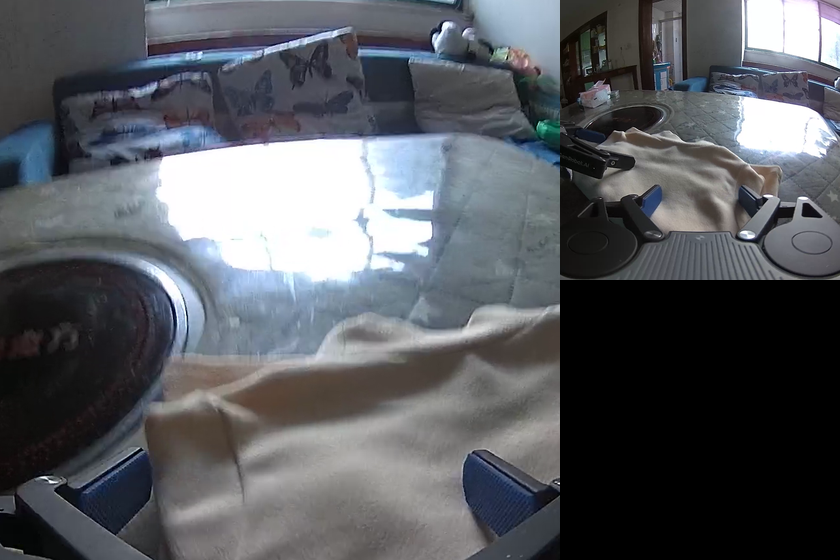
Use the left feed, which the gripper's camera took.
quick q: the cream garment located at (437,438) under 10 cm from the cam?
No
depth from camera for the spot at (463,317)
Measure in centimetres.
About 25.1 cm
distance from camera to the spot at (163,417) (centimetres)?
About 15.8 cm
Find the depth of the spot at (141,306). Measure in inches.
About 11.0 in
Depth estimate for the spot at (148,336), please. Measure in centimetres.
About 25.4 cm
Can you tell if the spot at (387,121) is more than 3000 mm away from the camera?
No
